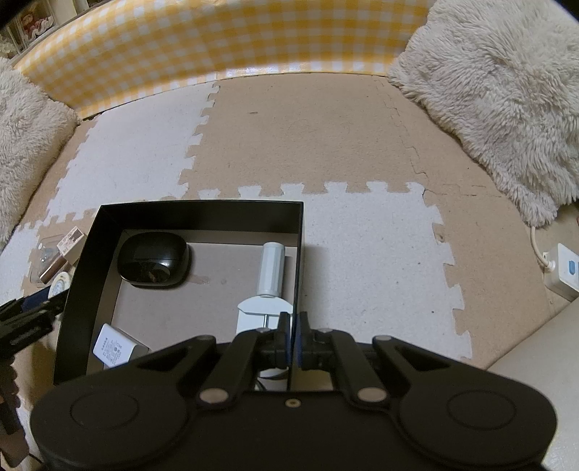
* **the surface at (374,124) z distance from camera:** 13 inches
* **camera-to-surface at (102,195) distance:** 12 inches
* **more distant of the surface at (413,80) / the surface at (475,202):** the surface at (413,80)
* **the surface at (310,385) range from camera:** 7 inches
* **depth of the surface at (303,33):** 13 inches
* **the surface at (338,26) z-depth:** 13 inches
